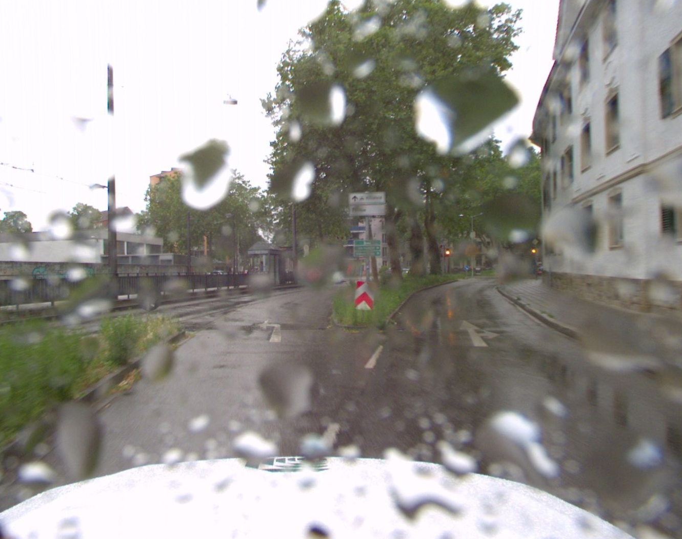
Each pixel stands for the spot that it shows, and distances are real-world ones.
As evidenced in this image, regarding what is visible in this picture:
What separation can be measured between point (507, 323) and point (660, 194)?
486 cm

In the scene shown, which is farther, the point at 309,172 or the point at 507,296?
the point at 507,296

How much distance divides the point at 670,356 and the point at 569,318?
221 inches

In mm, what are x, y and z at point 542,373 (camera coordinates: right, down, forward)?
(2779, 1459, 7491)

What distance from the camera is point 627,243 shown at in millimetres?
15657

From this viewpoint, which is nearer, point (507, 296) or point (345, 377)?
point (345, 377)

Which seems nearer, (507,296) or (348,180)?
(348,180)

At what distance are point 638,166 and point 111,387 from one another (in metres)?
14.3

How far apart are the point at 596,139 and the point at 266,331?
13516mm

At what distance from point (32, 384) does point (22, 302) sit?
35.1 ft

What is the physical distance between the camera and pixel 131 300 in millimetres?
18706

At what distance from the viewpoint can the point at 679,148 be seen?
12346mm

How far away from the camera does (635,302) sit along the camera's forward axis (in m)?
15.0

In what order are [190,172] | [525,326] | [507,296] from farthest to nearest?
[190,172]
[507,296]
[525,326]

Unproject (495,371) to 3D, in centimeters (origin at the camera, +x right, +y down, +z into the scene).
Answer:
(220, 149, 769)

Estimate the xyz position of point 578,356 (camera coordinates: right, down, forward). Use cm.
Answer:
(390, 144, 899)

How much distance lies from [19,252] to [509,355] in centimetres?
4421

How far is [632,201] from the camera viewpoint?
1520 cm

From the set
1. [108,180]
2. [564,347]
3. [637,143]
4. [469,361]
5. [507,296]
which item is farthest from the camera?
[507,296]

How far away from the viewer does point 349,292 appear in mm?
13759

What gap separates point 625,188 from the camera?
15621mm

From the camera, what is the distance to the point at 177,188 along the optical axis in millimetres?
66170

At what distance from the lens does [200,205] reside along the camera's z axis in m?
61.4
